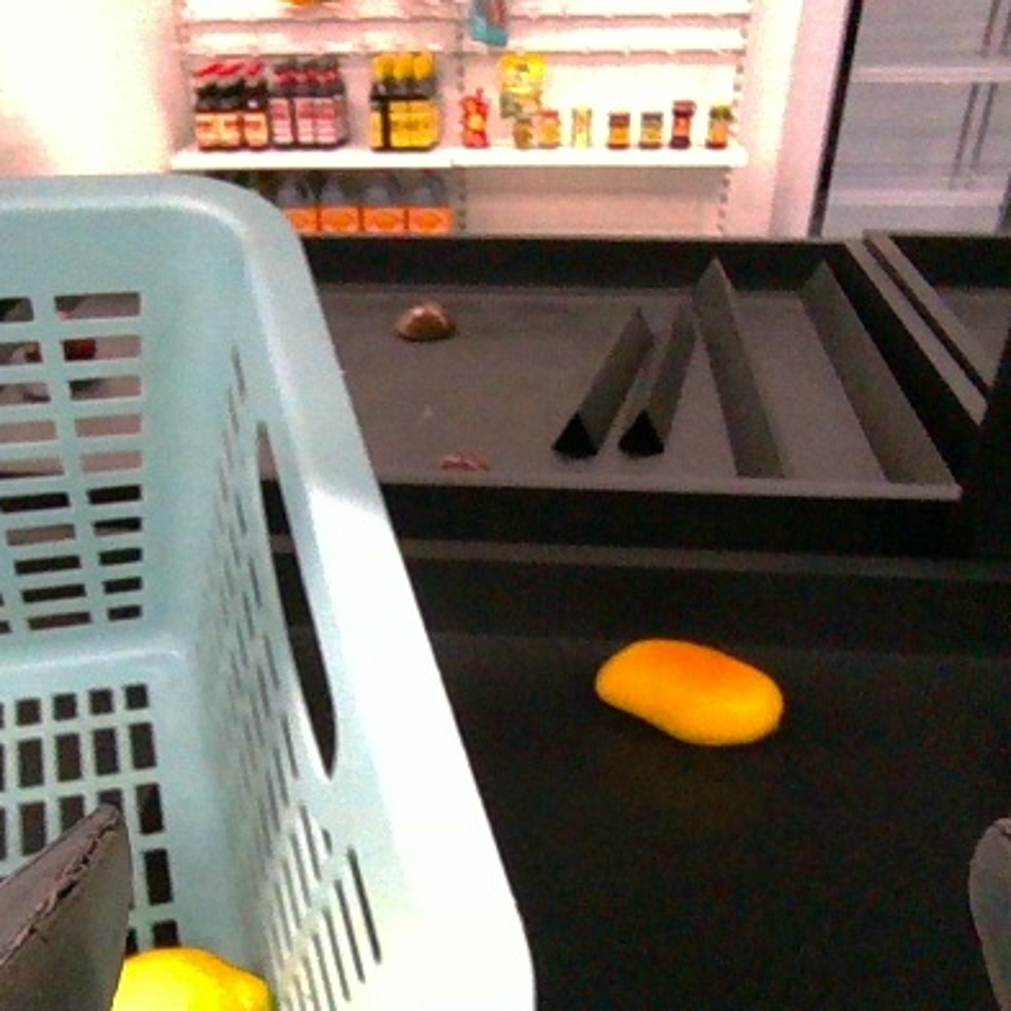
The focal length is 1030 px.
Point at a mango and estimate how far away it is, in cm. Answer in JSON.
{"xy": [690, 693], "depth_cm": 66.7}
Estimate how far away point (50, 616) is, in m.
0.413
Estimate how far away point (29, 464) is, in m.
0.367
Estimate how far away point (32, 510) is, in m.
0.375
